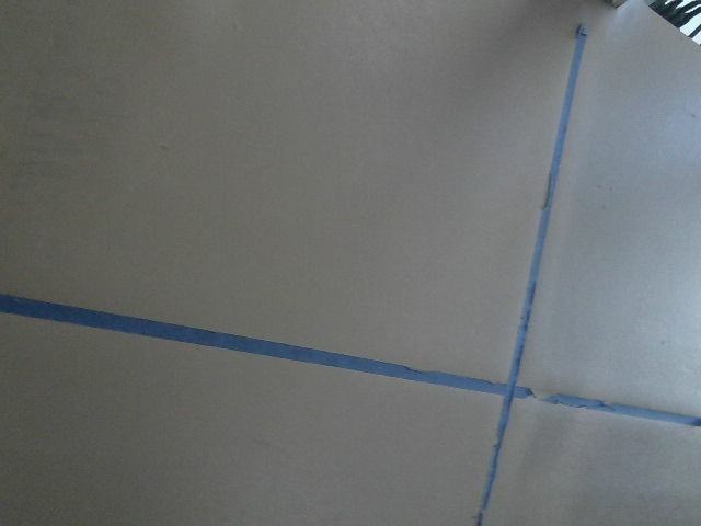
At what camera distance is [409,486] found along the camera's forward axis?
0.398 m

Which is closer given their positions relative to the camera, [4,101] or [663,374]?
[4,101]

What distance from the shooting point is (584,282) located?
48.1 centimetres

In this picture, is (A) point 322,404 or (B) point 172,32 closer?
(B) point 172,32

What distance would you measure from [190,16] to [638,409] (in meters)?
0.538

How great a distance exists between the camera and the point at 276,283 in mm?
345

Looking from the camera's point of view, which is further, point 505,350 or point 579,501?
point 579,501

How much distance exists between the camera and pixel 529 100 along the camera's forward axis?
1.455ft

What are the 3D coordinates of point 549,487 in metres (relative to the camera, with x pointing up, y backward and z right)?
(-0.203, -0.467, 0.182)

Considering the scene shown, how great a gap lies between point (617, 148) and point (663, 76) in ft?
0.352

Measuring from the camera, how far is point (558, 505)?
0.474 metres

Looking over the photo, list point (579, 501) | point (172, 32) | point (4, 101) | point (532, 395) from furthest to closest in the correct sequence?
point (579, 501), point (532, 395), point (172, 32), point (4, 101)

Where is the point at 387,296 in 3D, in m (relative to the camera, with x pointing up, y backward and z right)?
(-0.023, -0.384, 0.027)

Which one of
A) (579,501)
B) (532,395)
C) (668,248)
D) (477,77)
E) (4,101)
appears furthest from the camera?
(668,248)

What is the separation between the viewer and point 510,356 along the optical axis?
44.2 centimetres

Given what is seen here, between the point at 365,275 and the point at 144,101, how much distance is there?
185mm

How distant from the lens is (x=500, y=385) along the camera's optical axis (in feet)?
1.434

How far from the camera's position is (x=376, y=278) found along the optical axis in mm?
379

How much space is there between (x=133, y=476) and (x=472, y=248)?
0.294 meters

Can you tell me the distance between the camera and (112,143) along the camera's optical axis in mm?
298

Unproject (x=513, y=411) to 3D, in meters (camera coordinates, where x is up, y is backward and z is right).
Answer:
(-0.127, -0.444, 0.141)

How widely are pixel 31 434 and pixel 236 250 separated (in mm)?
155

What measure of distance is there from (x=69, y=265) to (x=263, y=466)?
0.583 ft
